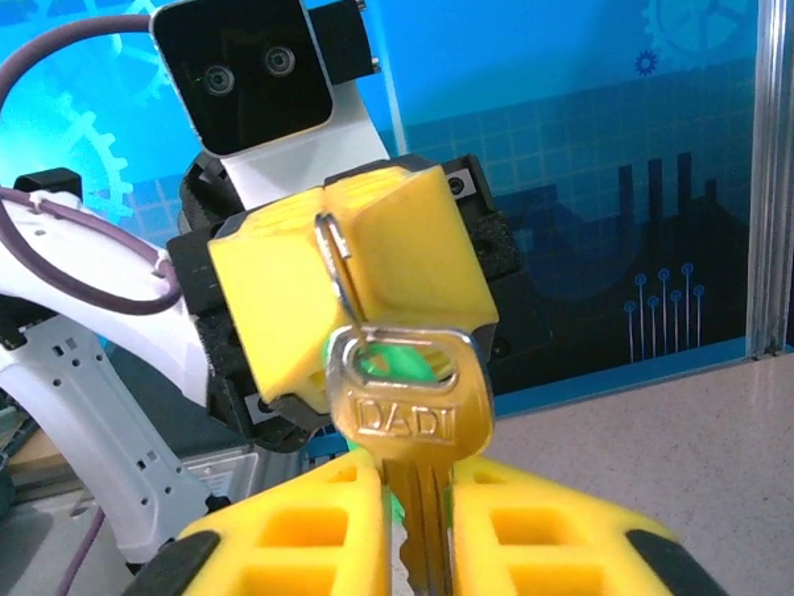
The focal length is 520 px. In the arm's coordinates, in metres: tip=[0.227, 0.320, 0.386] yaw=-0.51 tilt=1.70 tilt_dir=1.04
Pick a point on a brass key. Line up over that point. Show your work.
Brass key: at (410, 404)
Going straight down, the gripper lands at: (419, 476)
Error right in the image ~ 0.002 m
Error up in the image ~ -0.012 m, ignoring height (the point only appears above the landing spot because of the viewpoint)
Image right, in the arm's axes = (cos(yaw), sin(yaw)) = (cos(-0.51), sin(-0.51)) = (0.873, -0.488)
Image up, in the arm's axes = (-sin(yaw), cos(yaw)) = (0.488, 0.873)
Move = error right * image right + error up * image up = 0.002 * (0.873, -0.488) + (-0.012) * (0.488, 0.873) = (-0.004, -0.011) m
Goal = tip + move = (0.227, 0.320) + (-0.004, -0.011) = (0.223, 0.309) m
Distance to move = sqrt((-0.004)**2 + (-0.011)**2) = 0.012 m
Lined up already (within 0.02 m)? 0.012 < 0.02, so yes
